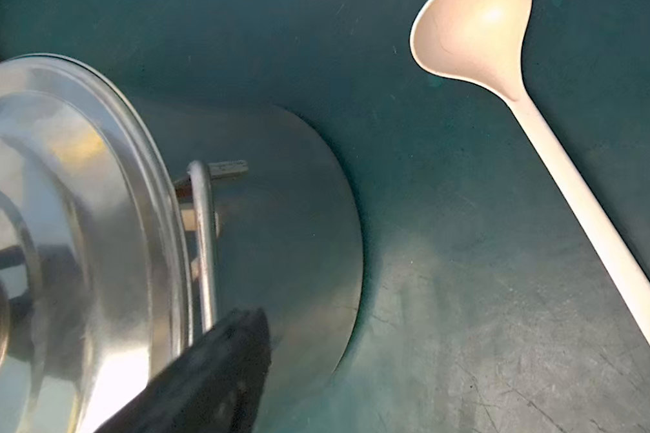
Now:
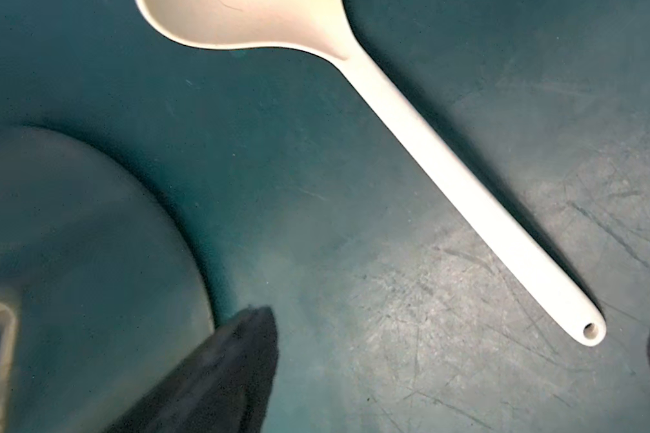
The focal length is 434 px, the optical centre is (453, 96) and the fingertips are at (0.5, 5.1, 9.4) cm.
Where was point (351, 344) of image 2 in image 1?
[467, 332]
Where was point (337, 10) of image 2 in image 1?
[516, 66]
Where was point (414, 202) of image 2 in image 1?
[544, 221]
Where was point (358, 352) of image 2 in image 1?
[472, 341]
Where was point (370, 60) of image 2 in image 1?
[533, 105]
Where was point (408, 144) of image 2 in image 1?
[553, 170]
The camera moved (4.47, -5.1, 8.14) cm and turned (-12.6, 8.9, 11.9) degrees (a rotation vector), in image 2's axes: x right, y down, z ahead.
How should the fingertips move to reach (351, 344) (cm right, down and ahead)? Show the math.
Match in image 1: (467, 332)
Lens distortion: small
With the camera's turn undone = (467, 332) rotated by (12.6, -8.9, -11.9) degrees = (436, 220)
Shift in y = 220 - 344 = -124 px
Pixels from centre = 220 - 96 = 124 px
Depth = (focal length * move down - pixels from centre * move ahead) / shift = (434 * (-5.1) - 124 * 8.14) / (-124) = (-2213.4 - 1009.36) / (-124) = -3222.76 / (-124) = 26.0 cm
Right of the camera ≈ -6.1 cm
Down from the camera ≈ 13.9 cm
From the fingertips = (right, down, depth) - fingertips = (-6.1, 13.9, 26.0) - (0.5, 5.1, 9.4) = (-6.6, 8.8, 16.6) cm
If I closed now, would that point be between the fingertips? no
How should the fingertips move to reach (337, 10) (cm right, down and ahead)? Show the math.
Match in image 1: (516, 66)
Lens distortion: small
With the camera's turn undone = (516, 66) rotated by (12.6, -8.9, -11.9) degrees = (432, -38)
Shift in x = 432 - 337 = 95 px
Pixels from centre = 432 - 453 = -21 px
Depth = (focal length * move right - pixels from centre * move ahead) / shift = (434 * 4.47 - (-21) * 8.14) / 95 = (1939.98 - (-170.94)) / 95 = 2110.92 / 95 = 22.2 cm
Right of the camera ≈ -5.9 cm
Down from the camera ≈ -4.1 cm
From the fingertips = (right, down, depth) - fingertips = (-5.9, -4.1, 22.2) - (0.5, 5.1, 9.4) = (-6.4, -9.2, 12.8) cm
If I closed now, would that point be between the fingertips? no
